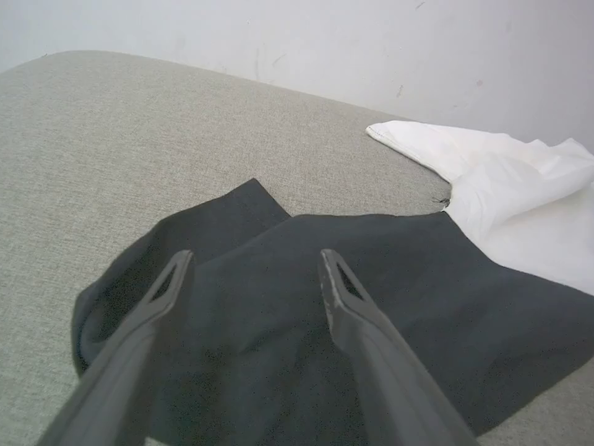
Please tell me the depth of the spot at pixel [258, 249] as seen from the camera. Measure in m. Looks like 0.175 meters.
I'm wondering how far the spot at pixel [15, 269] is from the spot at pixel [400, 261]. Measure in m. The distance is about 0.214 meters.
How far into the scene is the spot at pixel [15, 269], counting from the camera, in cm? Somewhere near 14.3 centimeters.
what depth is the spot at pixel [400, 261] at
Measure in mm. Roughly 192 millimeters from the viewpoint.
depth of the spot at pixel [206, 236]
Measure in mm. Somewhere near 178 millimeters.
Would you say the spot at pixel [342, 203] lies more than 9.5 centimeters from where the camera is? Yes.
